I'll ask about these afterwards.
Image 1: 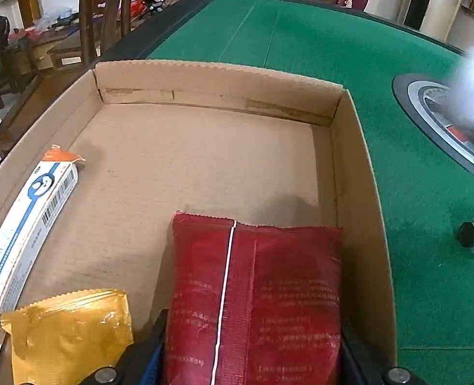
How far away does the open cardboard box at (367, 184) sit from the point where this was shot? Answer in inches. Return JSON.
{"answer_in": 5.5}
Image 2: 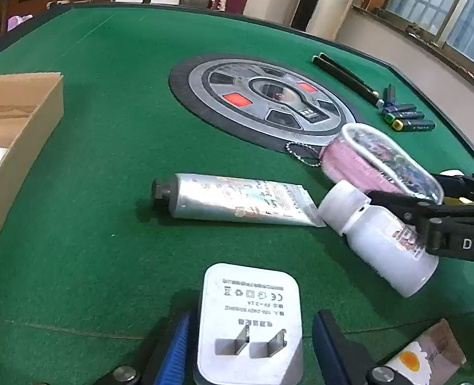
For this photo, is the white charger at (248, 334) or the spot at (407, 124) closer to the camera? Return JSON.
{"answer": "white charger at (248, 334)"}
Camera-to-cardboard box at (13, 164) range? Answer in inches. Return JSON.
{"answer_in": 5.1}
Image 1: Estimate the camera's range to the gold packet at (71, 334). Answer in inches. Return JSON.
{"answer_in": 3.7}
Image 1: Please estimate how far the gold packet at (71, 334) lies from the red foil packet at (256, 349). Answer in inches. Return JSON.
{"answer_in": 2.8}
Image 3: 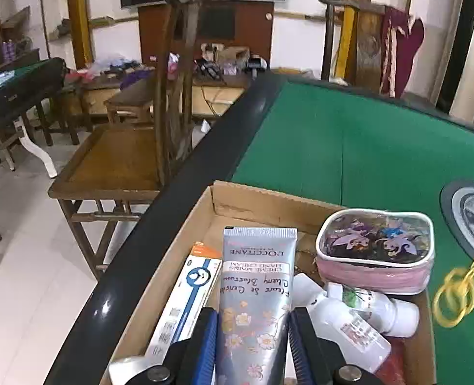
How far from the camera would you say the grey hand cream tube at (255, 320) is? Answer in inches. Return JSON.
{"answer_in": 4.3}
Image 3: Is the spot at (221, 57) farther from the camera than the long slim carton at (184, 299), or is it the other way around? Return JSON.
{"answer": "spot at (221, 57)"}
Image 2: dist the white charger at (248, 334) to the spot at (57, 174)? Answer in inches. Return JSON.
{"answer_in": 6.0}
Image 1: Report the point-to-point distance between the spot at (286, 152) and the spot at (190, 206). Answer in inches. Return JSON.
{"answer_in": 3.0}
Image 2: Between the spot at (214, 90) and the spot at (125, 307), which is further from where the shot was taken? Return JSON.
{"answer": "spot at (214, 90)"}
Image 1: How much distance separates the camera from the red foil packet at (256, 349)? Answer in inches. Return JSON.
{"answer_in": 3.5}
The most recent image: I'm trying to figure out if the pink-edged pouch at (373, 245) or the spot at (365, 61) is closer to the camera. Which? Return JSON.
{"answer": "pink-edged pouch at (373, 245)"}
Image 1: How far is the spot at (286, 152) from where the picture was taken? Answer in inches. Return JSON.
{"answer_in": 7.8}
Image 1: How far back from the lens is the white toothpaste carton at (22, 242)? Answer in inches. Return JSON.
{"answer_in": 4.9}
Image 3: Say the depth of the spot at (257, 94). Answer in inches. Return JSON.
{"answer_in": 23.8}
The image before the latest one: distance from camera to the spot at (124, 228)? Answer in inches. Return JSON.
{"answer_in": 5.9}
